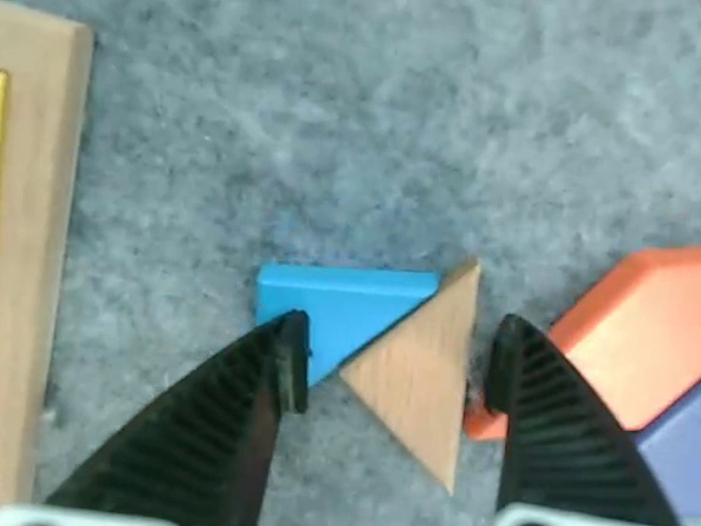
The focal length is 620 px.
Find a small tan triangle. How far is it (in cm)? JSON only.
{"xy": [409, 377], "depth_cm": 11.9}
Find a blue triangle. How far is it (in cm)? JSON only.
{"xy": [351, 304], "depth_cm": 11.6}
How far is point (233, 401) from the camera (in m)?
0.10
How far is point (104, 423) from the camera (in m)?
0.14
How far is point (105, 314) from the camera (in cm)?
12.7
